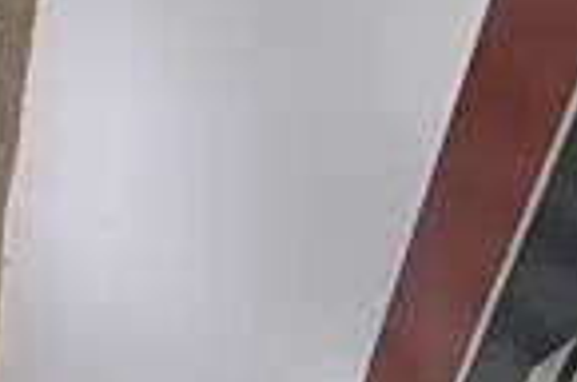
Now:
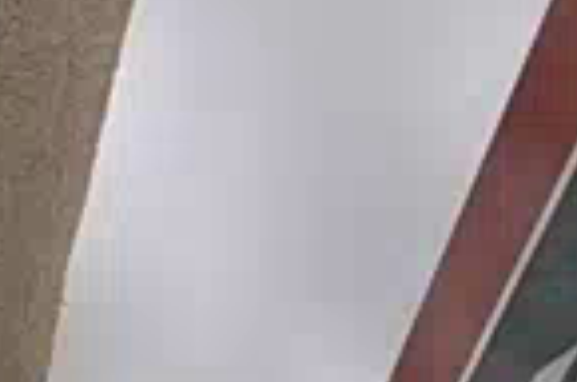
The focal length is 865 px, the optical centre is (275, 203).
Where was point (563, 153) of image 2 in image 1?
[542, 146]
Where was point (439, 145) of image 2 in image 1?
[400, 102]
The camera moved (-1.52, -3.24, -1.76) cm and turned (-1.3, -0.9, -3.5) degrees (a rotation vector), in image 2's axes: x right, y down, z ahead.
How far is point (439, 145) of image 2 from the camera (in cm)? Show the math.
Match in image 1: (400, 102)
Lens distortion: small
Corrected for the turn = (400, 102) rotated by (1.3, 0.9, 3.5) degrees = (421, 90)
Disparity in y = 90 - 145 = -55 px
Pixels from centre = 90 - 203 = -113 px
Depth = (focal length * move down - pixels from centre * move ahead) / disparity = (865 * (-3.24) - (-113) * (-1.76)) / (-55) = (-2802.6 - 198.88) / (-55) = -3001.48 / (-55) = 54.6 cm
